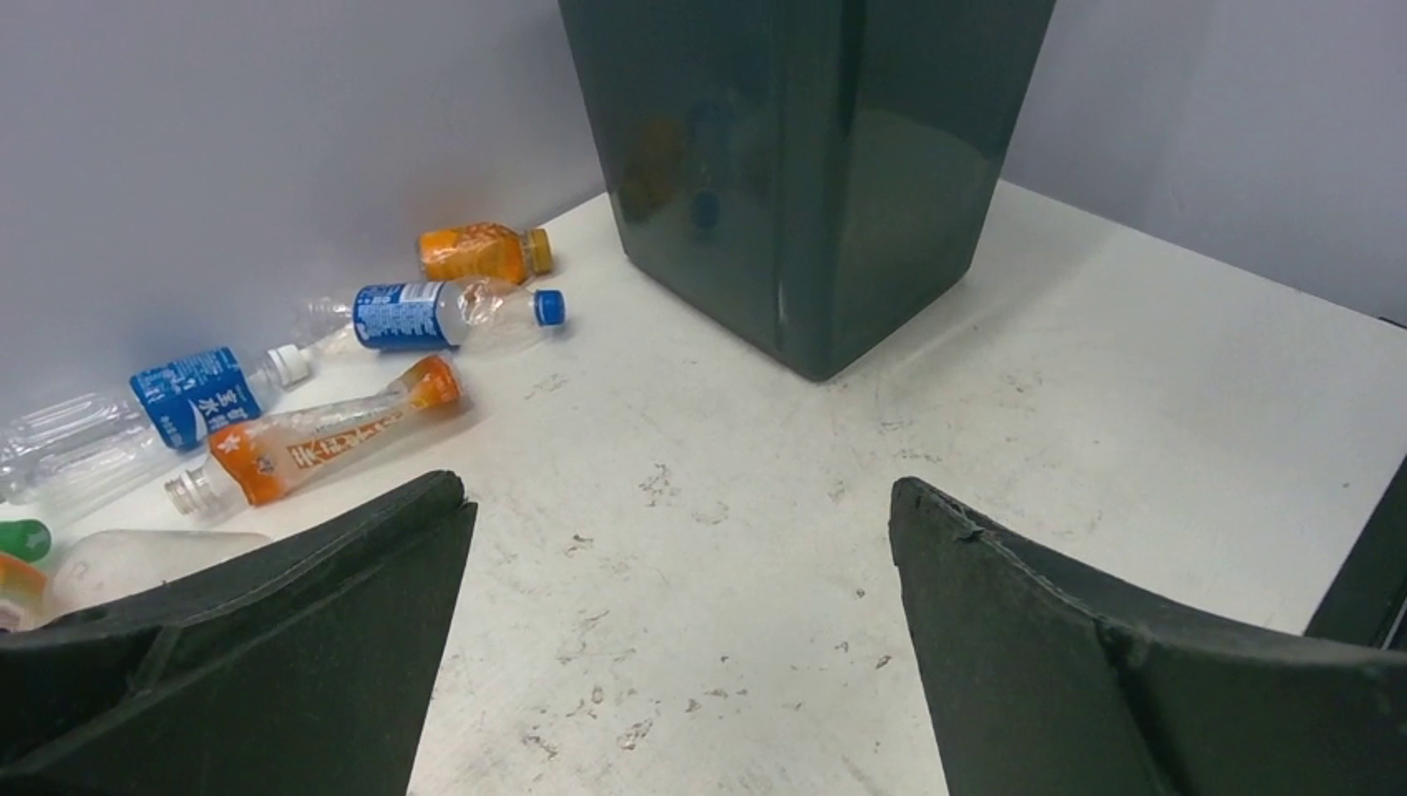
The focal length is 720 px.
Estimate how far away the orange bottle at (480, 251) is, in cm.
63.8
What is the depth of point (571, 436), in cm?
55.2
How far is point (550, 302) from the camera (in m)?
0.603
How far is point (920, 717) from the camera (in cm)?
39.2
